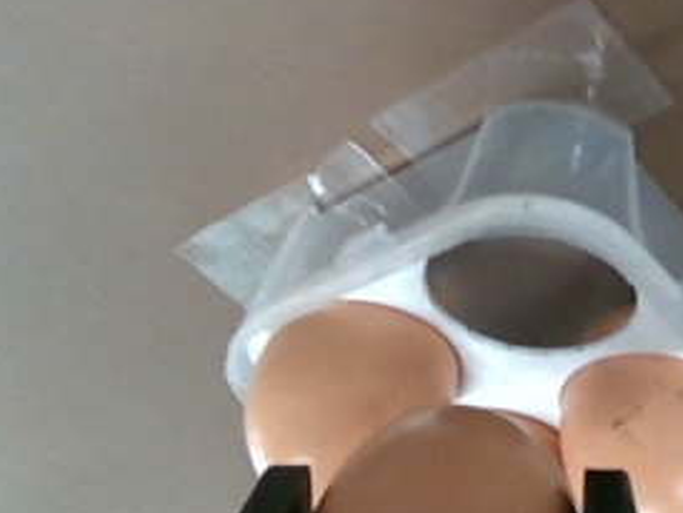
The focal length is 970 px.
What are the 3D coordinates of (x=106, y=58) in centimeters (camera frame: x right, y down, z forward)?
(-5.0, -4.3, 21.8)

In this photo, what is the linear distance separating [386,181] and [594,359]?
61 millimetres

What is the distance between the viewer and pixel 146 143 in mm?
235

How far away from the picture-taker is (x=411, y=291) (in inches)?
7.72

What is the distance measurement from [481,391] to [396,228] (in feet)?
0.141

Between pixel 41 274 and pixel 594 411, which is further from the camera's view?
pixel 41 274

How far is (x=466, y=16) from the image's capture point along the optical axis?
7.19 inches

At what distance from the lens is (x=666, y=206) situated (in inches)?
7.73

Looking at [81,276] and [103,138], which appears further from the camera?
[81,276]

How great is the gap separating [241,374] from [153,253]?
0.191 feet

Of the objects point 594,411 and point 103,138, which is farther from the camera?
point 103,138

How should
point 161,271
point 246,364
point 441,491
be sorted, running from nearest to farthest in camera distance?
point 441,491
point 246,364
point 161,271

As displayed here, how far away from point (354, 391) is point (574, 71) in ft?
0.251

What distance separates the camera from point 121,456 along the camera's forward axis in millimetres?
355

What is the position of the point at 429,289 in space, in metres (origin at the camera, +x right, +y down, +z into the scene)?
(0.018, 0.006, 0.194)

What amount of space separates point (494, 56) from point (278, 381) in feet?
0.256

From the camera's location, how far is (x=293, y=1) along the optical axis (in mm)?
192

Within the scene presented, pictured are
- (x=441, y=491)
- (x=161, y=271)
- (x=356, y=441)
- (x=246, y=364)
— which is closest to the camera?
(x=441, y=491)

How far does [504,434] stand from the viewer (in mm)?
155

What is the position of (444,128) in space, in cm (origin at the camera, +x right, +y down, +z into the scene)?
(2.2, -2.7, 20.5)

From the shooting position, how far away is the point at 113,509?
388mm

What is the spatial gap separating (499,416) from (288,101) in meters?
0.088

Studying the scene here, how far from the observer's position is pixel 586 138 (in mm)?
187
